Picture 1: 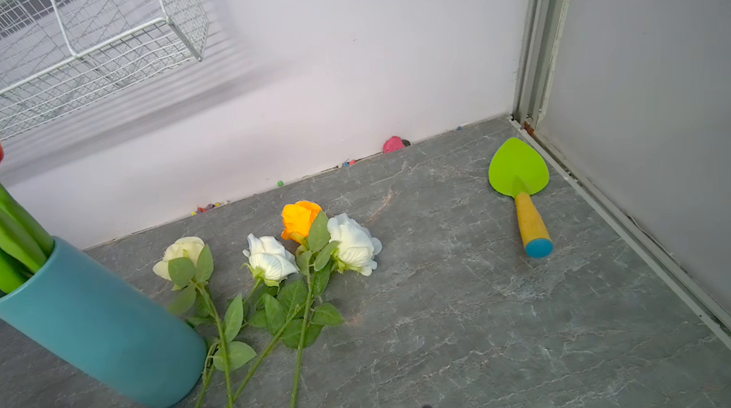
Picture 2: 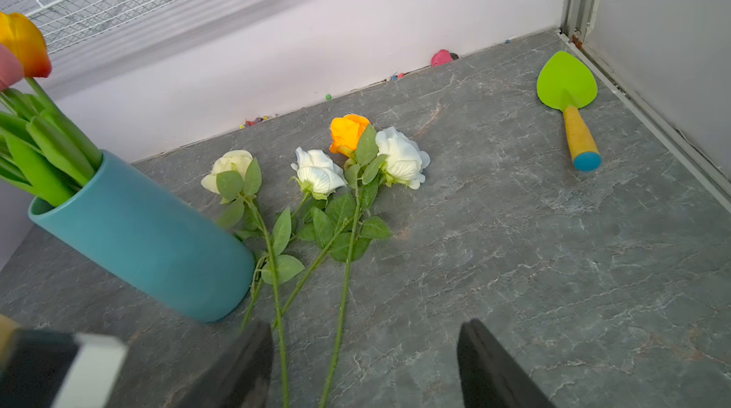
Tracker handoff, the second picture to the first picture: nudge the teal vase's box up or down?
down

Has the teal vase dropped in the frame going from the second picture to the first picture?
yes

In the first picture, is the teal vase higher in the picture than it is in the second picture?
no

